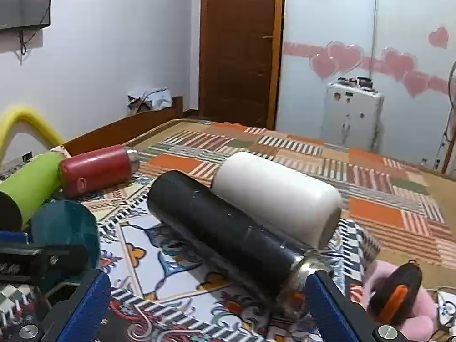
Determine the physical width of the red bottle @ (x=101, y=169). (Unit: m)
About 0.06 metres.

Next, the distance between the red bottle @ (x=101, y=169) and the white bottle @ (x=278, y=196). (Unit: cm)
Approximately 27 centimetres.

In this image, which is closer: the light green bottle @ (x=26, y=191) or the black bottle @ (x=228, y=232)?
That would be the black bottle.

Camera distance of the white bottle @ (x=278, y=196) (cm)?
27 centimetres from the camera.

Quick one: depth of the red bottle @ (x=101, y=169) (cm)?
40 centimetres.

